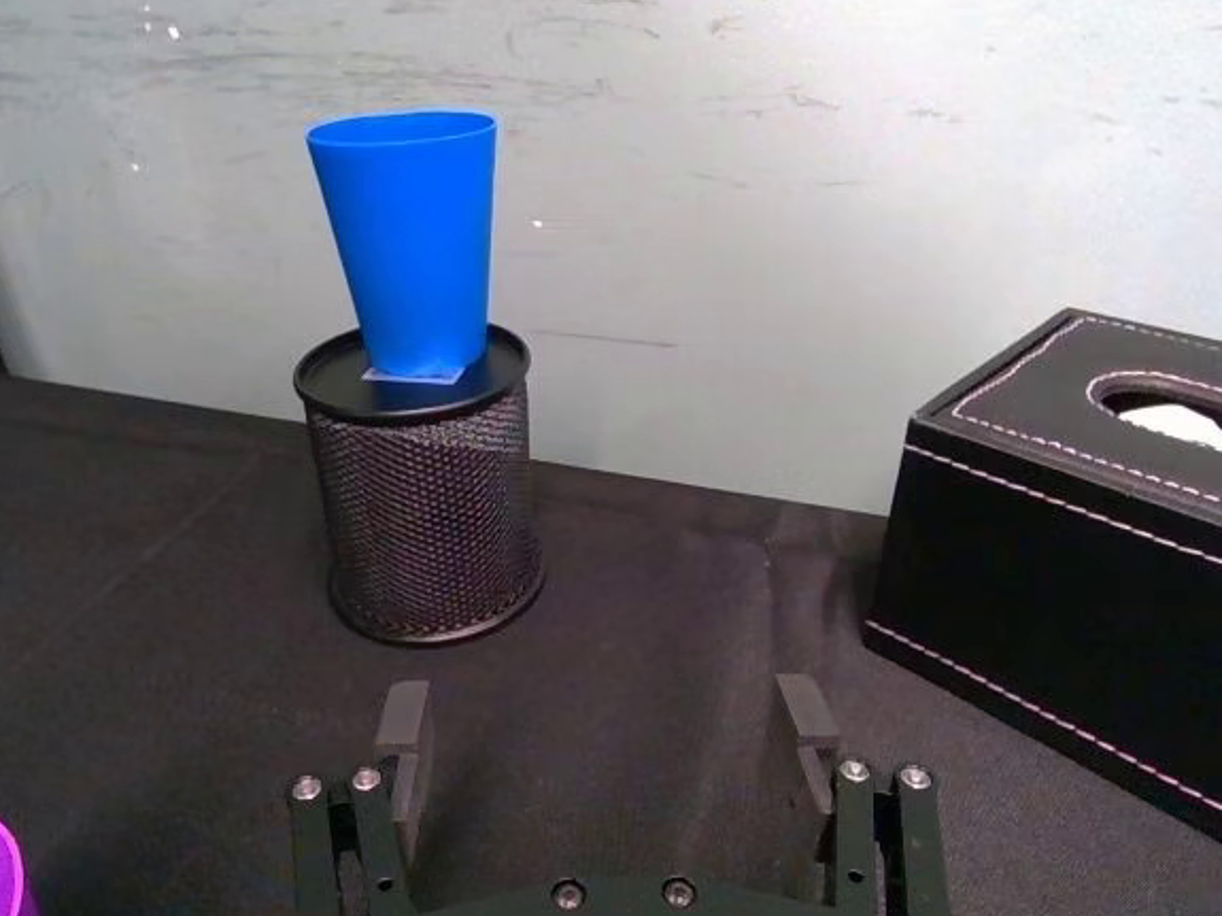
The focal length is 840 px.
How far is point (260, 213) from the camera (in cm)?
75.0
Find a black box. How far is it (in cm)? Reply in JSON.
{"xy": [1048, 583], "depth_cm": 24.1}
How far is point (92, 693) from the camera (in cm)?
29.7
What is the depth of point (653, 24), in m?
0.549
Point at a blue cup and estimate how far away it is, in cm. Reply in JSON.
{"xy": [406, 179], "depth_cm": 25.6}
